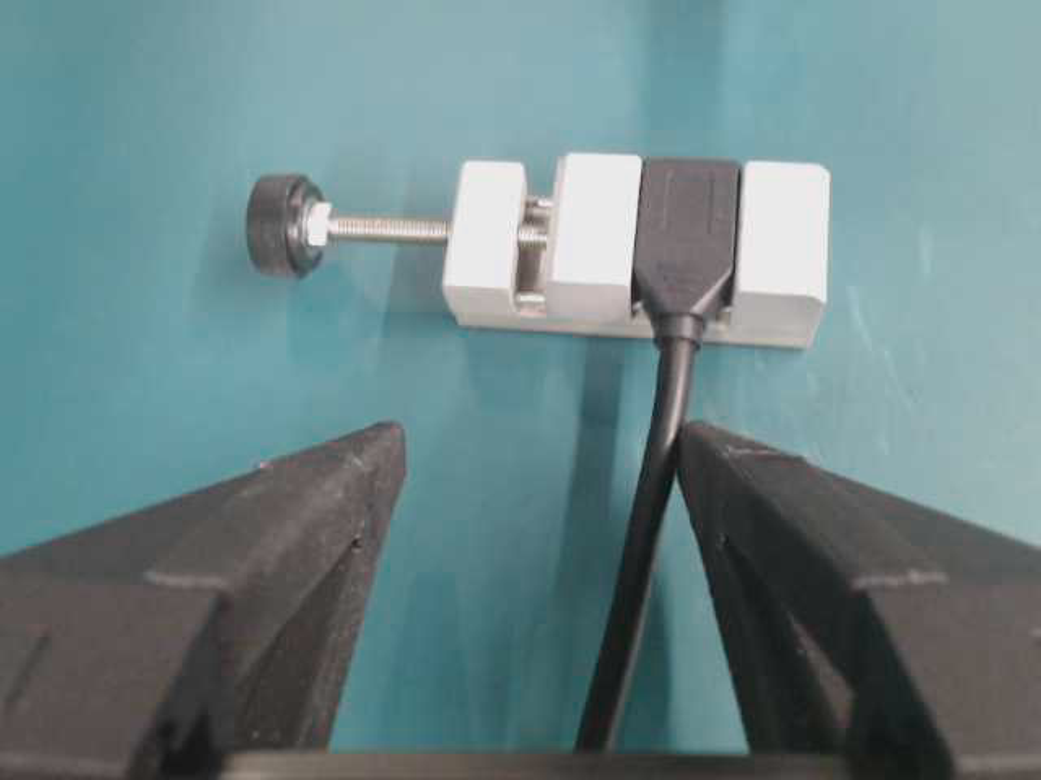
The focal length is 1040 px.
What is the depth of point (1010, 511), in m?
0.17
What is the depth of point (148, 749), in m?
0.09
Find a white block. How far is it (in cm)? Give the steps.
Location: (597, 186)
Edges: (586, 320), (597, 155)
Size in pixels = sqrt((597 - 586)^2 + (320 - 155)^2) = 165 px
True size ≈ 2.8 cm
Distance = focal length * true size / size in pixels = 1040 * 2.8 / 165 = 17.6 cm
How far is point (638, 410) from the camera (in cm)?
18.2
